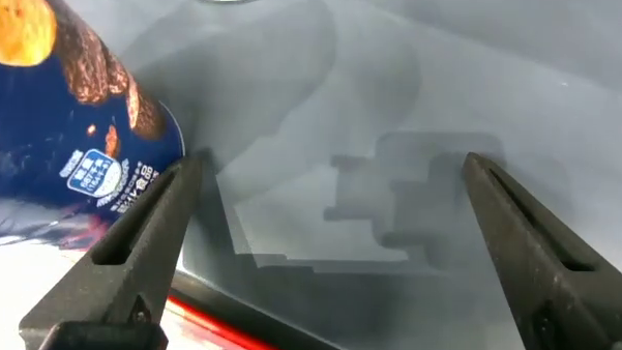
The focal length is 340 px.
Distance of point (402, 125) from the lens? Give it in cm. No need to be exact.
Approximately 14cm.

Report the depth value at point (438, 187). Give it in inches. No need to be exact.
Roughly 5in.

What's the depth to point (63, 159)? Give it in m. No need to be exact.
About 0.08m from the camera.

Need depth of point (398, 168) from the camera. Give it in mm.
About 134mm.

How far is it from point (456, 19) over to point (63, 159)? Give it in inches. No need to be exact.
That's roughly 6in.

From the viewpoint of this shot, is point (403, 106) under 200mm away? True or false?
True

